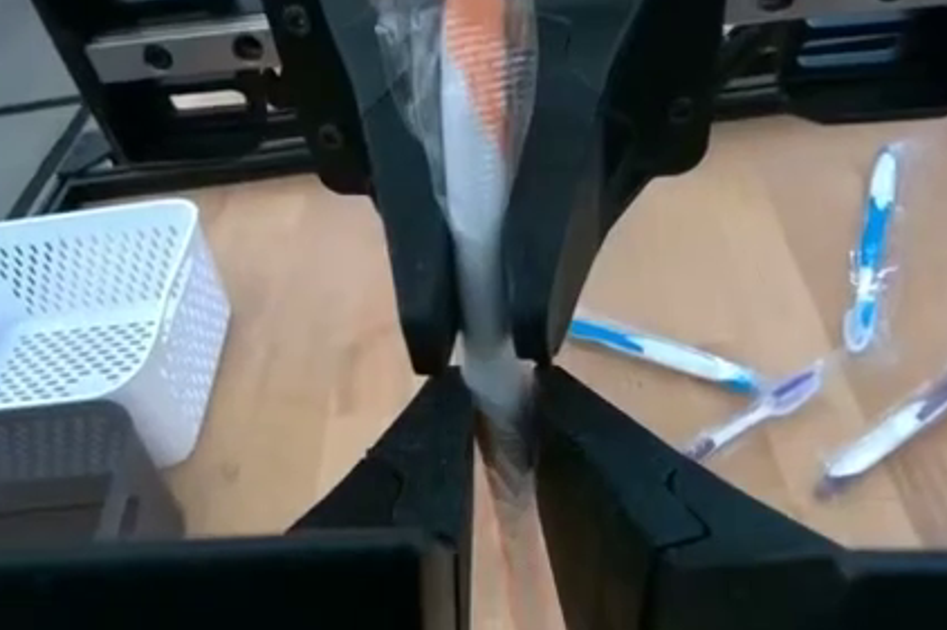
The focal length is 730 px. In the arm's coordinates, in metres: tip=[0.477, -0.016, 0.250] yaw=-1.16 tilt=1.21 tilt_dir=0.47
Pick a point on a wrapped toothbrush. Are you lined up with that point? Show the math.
Wrapped toothbrush: pixel (474, 57)
Where the gripper would land if it went straight down: (501, 391)
Gap right in the image: about 0.003 m
Gap up in the image: about 0.017 m
Image right, in the arm's axes = (cos(yaw), sin(yaw)) = (cos(-1.16), sin(-1.16)) = (0.399, -0.917)
Image up, in the arm's axes = (-sin(yaw), cos(yaw)) = (0.917, 0.399)
Move = gap right * image right + gap up * image up = 0.003 * (0.399, -0.917) + 0.017 * (0.917, 0.399) = (0.017, 0.004) m
Goal = tip + move = (0.477, -0.016) + (0.017, 0.004) = (0.494, -0.012) m
Distance to move = sqrt(0.017^2 + 0.004^2) = 0.017 m
Lined up (within 0.02 m)? 0.017 < 0.02, so yes
